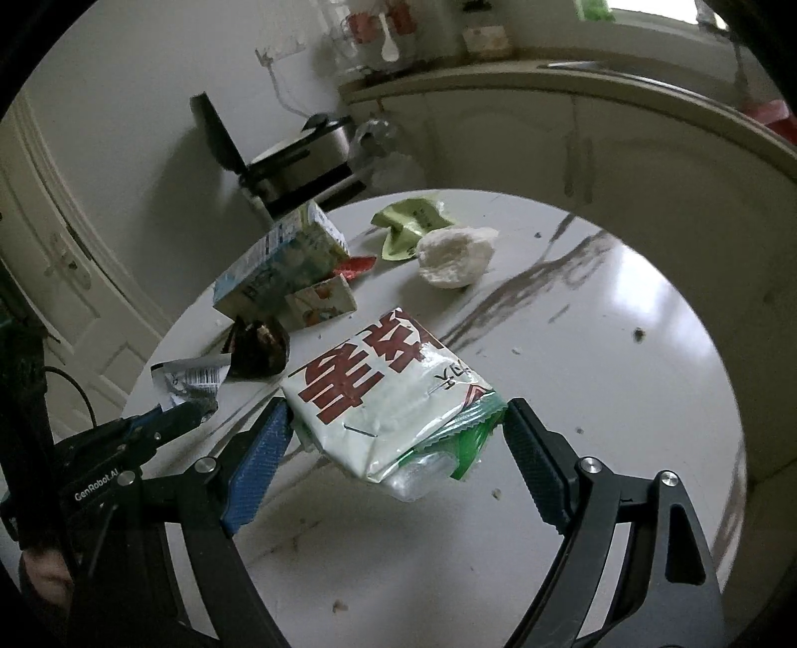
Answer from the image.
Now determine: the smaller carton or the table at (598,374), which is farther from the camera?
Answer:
smaller carton
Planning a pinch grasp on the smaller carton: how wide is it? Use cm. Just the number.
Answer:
3.0
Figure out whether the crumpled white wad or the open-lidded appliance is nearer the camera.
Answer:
crumpled white wad
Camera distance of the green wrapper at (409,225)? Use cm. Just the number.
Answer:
26.5
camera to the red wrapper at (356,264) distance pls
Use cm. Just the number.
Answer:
25.9
